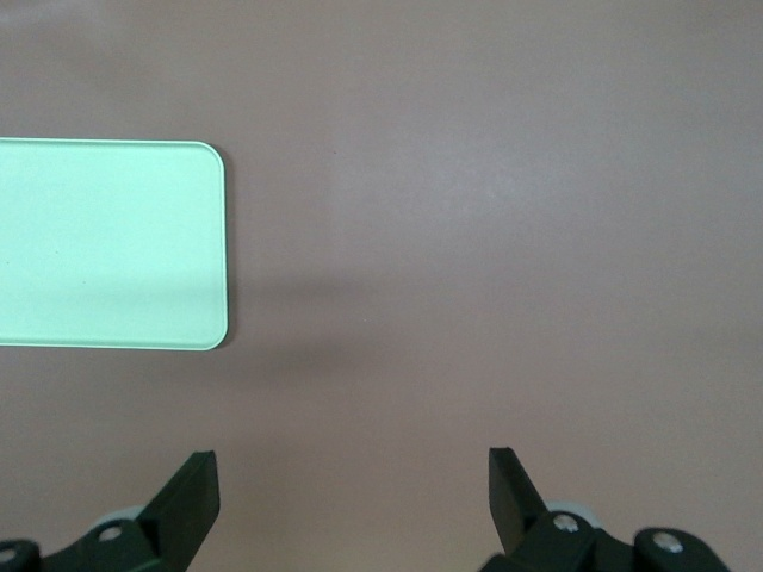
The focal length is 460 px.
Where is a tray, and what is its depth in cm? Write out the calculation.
Pixel: (112, 225)
Edges: (113, 141), (113, 347)
Size in pixels = 347 - 141 = 206 px
Physical size ≈ 26.6 cm
Distance from the camera = focal length · physical size / size in pixels = 460 · 26.6 / 206 = 59.4 cm
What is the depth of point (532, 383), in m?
0.608
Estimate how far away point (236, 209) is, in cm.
58.6
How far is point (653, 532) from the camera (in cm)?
10.0
